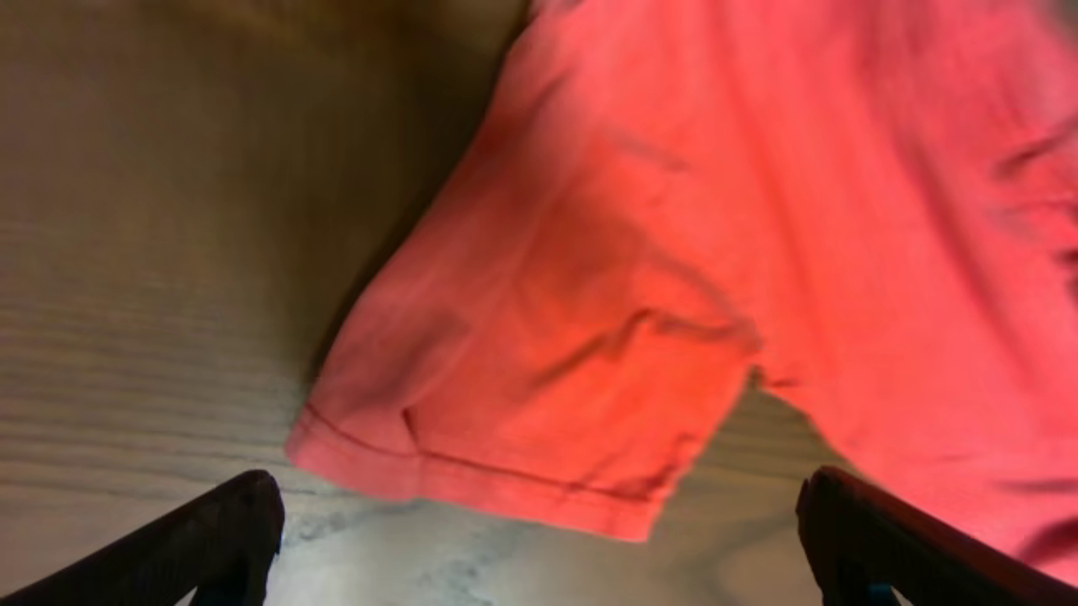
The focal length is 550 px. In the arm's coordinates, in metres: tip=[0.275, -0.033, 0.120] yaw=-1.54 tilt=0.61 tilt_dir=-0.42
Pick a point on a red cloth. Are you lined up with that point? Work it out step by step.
Red cloth: at (762, 187)
Going straight down, the gripper lands at: (447, 413)
Gap right in the image ≈ 0.147 m
Gap up in the image ≈ 0.105 m
Image right, in the arm's axes = (cos(yaw), sin(yaw)) = (cos(-1.54), sin(-1.54)) = (0.031, -1.000)
Image up, in the arm's axes = (-sin(yaw), cos(yaw)) = (1.000, 0.031)
Move = gap right * image right + gap up * image up = 0.147 * (0.031, -1.000) + 0.105 * (1.000, 0.031) = (0.110, -0.144) m
Goal = tip + move = (0.275, -0.033) + (0.110, -0.144) = (0.385, -0.177) m
Distance to move = sqrt(0.110^2 + (-0.144)^2) = 0.181 m
Lined up (within 0.02 m)? 0.181 >= 0.02, so no
